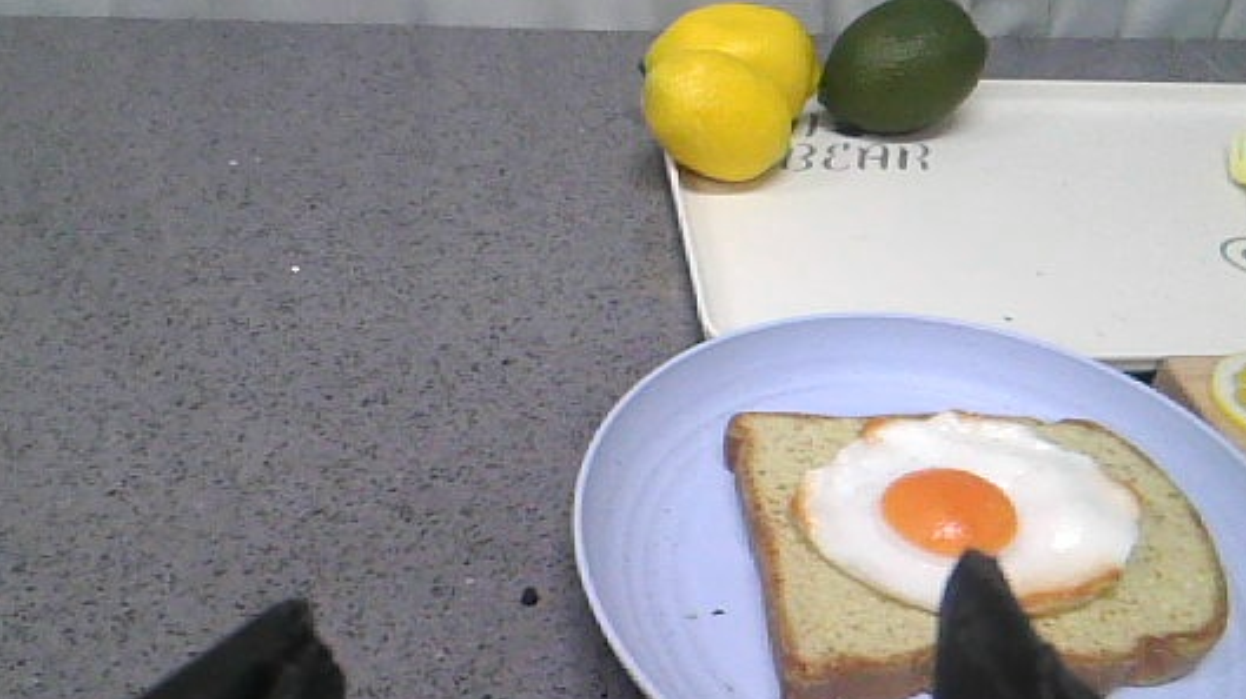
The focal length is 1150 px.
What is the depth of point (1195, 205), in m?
0.58
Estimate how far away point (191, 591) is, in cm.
35.4
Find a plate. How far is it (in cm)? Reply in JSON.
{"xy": [1070, 215], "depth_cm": 56.6}
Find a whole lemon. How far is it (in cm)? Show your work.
Pixel: (714, 111)
Opposite edges: (646, 115), (792, 115)
Size in pixels = 792 − 646 = 146 px
Real size ≈ 7.0 cm
Depth = focal length × real size / size in pixels = 1150 × 7.0 / 146 = 55.1 cm
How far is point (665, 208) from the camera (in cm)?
55.3
